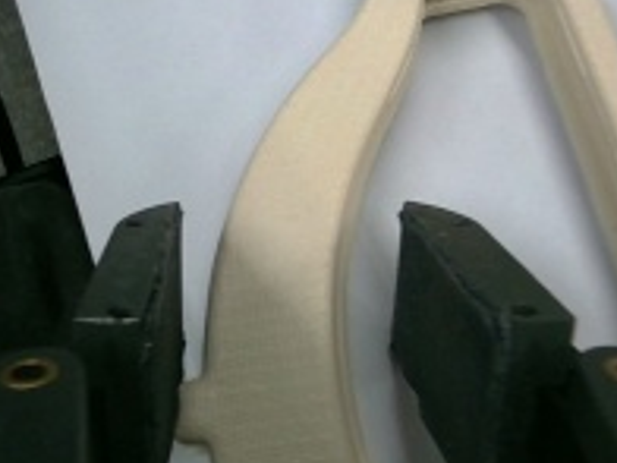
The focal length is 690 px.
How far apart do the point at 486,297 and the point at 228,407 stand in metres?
0.051

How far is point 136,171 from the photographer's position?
0.129 m

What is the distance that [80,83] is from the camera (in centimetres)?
13.9

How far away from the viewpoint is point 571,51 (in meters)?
0.127

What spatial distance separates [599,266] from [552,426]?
2.05 inches

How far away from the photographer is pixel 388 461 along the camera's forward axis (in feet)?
0.344

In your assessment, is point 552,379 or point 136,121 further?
point 136,121

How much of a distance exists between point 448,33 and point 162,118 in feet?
0.192

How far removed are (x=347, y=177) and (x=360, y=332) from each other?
26 mm

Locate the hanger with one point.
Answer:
[310,231]

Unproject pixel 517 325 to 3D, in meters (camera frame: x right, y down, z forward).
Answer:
(0.020, 0.009, 0.069)

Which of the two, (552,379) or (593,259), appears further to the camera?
(593,259)

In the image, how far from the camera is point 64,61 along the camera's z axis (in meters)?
0.142

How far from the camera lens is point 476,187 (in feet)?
0.401

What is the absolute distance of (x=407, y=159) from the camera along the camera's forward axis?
125 millimetres

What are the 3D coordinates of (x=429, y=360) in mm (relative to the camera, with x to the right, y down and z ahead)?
(14, 15, 84)

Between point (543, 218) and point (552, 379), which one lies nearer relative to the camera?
point (552, 379)

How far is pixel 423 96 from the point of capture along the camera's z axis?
13.0cm
